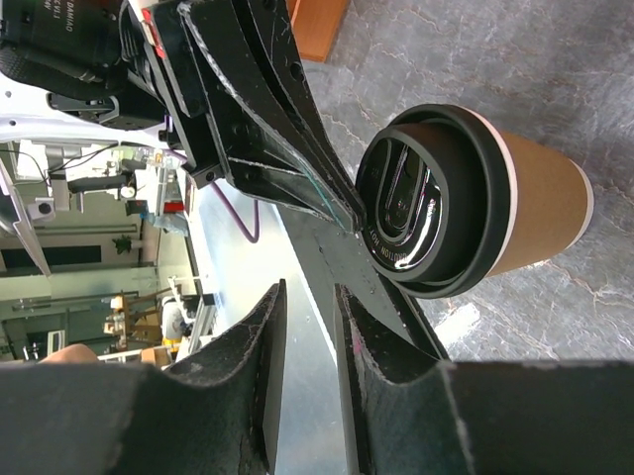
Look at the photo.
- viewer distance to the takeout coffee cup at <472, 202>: 148mm
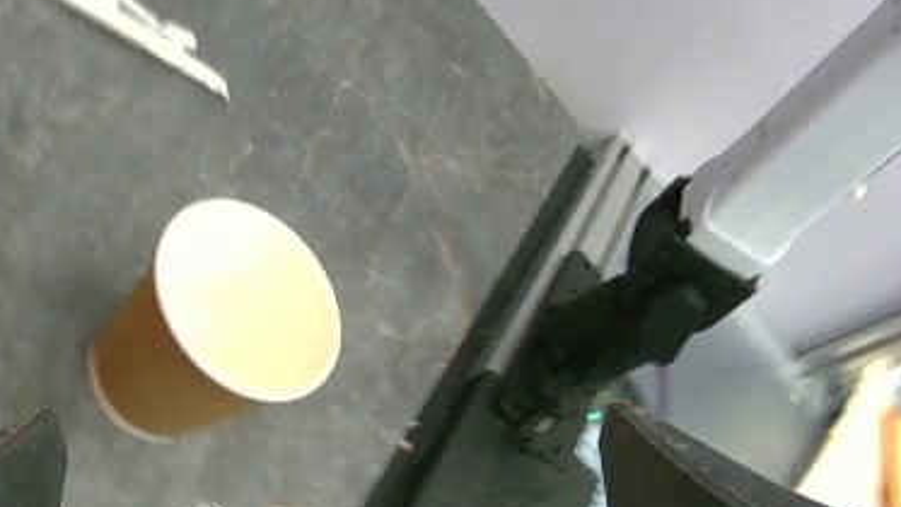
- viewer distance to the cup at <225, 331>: 371mm
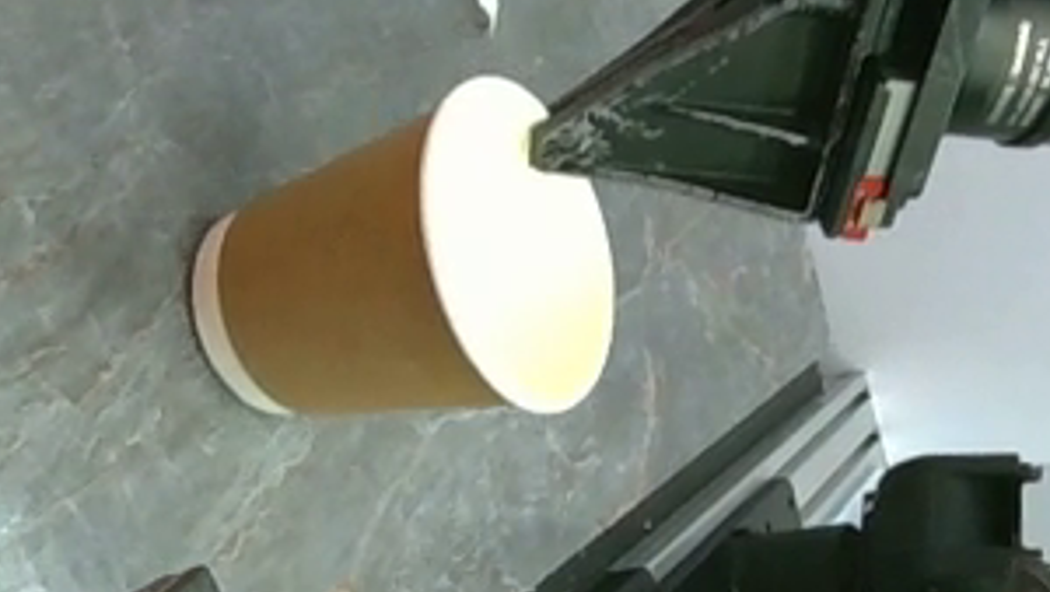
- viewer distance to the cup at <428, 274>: 325mm
